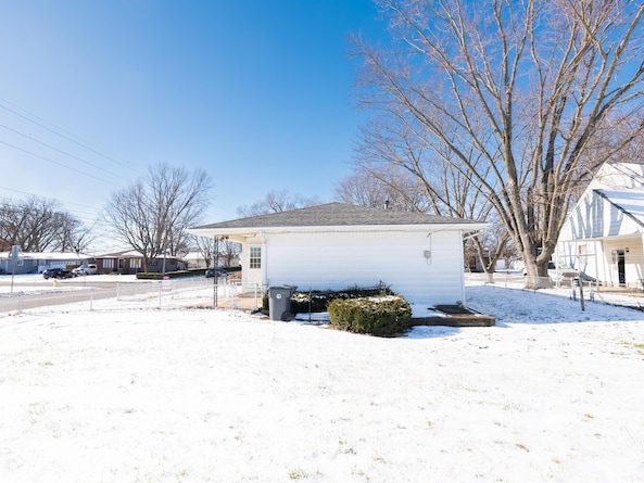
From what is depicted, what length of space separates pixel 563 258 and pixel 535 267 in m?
9.41

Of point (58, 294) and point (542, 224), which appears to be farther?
point (58, 294)

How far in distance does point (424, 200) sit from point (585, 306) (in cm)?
2082

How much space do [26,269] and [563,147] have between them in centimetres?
6340

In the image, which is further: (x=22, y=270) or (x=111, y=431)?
(x=22, y=270)

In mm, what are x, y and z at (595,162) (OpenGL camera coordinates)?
(12972, 3767, -15895)

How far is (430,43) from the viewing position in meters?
15.4

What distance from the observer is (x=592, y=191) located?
783 inches

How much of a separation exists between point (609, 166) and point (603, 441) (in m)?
23.6

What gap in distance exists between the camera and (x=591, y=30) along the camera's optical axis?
40.7 feet

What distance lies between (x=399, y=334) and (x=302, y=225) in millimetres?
4908

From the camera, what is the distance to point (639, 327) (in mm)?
8757

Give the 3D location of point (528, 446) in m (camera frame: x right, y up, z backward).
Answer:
(1.87, -1.86, -3.07)

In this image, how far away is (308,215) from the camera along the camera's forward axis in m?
12.6

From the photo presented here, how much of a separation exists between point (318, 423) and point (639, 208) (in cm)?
2128

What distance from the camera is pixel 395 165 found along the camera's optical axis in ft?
76.5

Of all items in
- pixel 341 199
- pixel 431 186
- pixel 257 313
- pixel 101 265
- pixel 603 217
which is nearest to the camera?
pixel 257 313

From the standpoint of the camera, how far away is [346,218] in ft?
38.7

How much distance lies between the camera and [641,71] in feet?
42.8

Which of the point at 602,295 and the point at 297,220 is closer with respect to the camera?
the point at 297,220

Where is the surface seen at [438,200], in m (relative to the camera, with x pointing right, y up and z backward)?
(8.71, 3.11, -25.15)

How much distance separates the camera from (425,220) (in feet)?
36.7

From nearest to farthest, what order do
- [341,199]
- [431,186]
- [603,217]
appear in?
[603,217] < [431,186] < [341,199]
